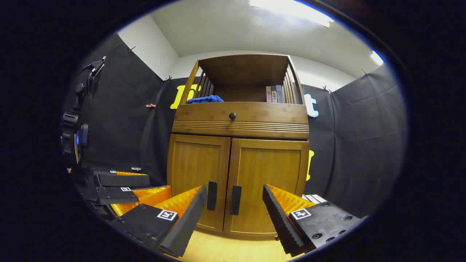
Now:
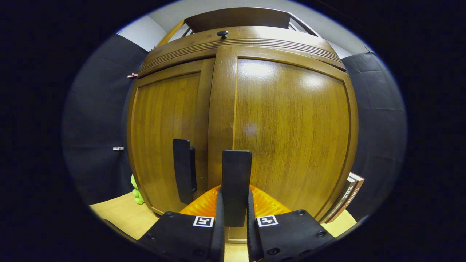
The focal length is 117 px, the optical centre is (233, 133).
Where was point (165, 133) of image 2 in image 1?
[199, 177]
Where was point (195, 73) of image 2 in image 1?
[217, 146]
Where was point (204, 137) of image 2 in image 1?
[222, 181]
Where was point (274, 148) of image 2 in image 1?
[254, 187]
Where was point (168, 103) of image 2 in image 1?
[201, 161]
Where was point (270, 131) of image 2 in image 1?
[252, 180]
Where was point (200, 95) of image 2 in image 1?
[220, 160]
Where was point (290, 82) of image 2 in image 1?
[265, 158]
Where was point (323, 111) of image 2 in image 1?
[281, 171]
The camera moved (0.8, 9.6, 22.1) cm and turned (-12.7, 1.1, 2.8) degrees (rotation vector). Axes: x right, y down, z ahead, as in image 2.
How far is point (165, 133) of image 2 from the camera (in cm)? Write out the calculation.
Match in image 1: (199, 177)
Lens distortion: too large to triangulate
Depth: about 20.6 cm
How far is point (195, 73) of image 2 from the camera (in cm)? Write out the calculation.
Match in image 1: (217, 146)
Lens distortion: too large to triangulate
Depth: about 18.9 cm
